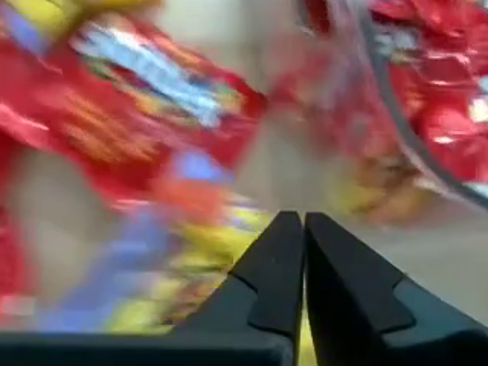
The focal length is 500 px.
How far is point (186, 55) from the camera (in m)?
0.186
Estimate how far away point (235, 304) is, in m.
0.065
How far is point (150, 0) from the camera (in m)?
0.190
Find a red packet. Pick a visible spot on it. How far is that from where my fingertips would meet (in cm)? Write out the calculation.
Where the fingertips would meet: at (306, 238), depth ≈ 11.0 cm
Red packet: at (147, 102), depth ≈ 17.3 cm
Forward = object depth − fingertip depth = 17.3 − 11.0 = 6.3 cm
Right of the fingertips ≈ -5.0 cm
Down from the fingertips ≈ -3.6 cm
Distance = √(forward² + right² + down²) = √(6.3² + (-5.0)² + (-3.6)²) = 8.8 cm
